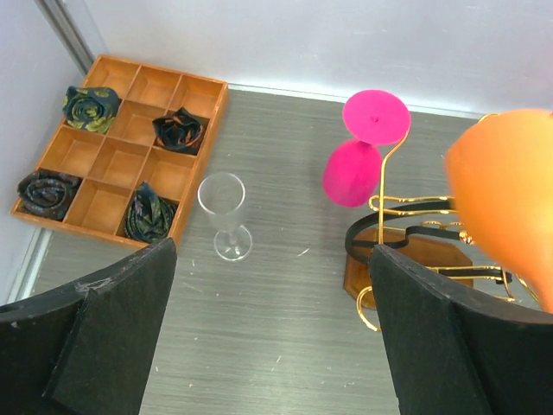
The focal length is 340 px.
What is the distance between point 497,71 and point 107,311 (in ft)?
2.486

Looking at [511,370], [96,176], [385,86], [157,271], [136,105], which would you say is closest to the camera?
[511,370]

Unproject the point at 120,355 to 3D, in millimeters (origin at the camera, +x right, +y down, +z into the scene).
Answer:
(-46, 43, 98)

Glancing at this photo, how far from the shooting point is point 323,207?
615 millimetres

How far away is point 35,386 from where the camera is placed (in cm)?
6.6

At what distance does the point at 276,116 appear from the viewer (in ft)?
2.240

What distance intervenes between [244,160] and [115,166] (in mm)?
236

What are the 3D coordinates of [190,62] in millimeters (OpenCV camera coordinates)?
(-173, -293, 675)

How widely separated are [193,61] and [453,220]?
58.6 cm

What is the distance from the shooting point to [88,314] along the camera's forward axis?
0.263 ft

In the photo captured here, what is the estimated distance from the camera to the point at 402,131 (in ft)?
1.206

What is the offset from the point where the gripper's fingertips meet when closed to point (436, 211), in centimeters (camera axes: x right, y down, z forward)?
(16.0, -1.5, 18.3)

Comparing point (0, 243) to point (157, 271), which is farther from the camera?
point (0, 243)

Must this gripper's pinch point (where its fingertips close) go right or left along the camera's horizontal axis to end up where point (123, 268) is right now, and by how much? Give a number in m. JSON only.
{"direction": "left", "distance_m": 0.046}

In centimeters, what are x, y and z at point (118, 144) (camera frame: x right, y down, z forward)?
(-28.5, -11.6, 60.7)

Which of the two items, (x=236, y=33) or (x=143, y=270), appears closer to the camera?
(x=143, y=270)

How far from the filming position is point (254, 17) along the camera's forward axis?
573 millimetres

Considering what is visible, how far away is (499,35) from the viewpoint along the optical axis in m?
0.558

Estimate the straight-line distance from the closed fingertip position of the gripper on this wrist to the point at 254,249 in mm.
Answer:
436

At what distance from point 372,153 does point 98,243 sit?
464 mm

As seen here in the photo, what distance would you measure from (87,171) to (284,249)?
35.5 cm

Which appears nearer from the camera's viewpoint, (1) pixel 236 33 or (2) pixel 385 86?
(1) pixel 236 33

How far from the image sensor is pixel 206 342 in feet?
1.713

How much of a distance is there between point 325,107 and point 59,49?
0.514 meters

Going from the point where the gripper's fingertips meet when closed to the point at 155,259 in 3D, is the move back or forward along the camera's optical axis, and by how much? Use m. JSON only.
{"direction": "back", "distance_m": 0.024}

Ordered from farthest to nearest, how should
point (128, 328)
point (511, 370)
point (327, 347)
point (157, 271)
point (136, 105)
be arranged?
point (136, 105) → point (327, 347) → point (157, 271) → point (128, 328) → point (511, 370)

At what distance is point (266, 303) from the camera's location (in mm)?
549
